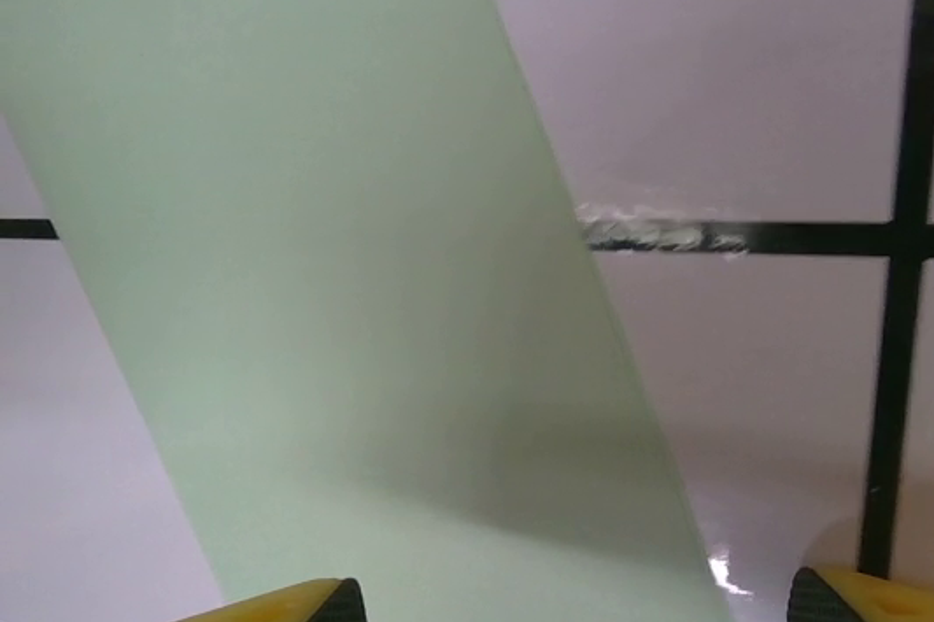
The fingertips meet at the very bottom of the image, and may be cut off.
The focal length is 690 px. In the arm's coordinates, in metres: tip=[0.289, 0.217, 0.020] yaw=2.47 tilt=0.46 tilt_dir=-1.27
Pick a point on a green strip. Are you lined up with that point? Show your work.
Green strip: pixel (349, 316)
Where the gripper would land: (603, 571)
Offset right in the image ≈ -0.041 m
Offset up in the image ≈ 0.037 m
Image right, in the arm's axes = (cos(yaw), sin(yaw)) = (cos(2.47), sin(2.47)) = (-0.783, 0.622)
Image up, in the arm's axes = (-sin(yaw), cos(yaw)) = (-0.622, -0.783)
Move = offset right × image right + offset up × image up = -0.041 × (-0.783, 0.622) + 0.037 × (-0.622, -0.783) = (0.009, -0.054) m
New position = tip + move = (0.289, 0.217) + (0.009, -0.054) = (0.298, 0.163) m
Distance to move = √(0.009² + (-0.054)²) = 0.055 m
Lined up (within 0.02 m)? 0.055 ≥ 0.02, so no
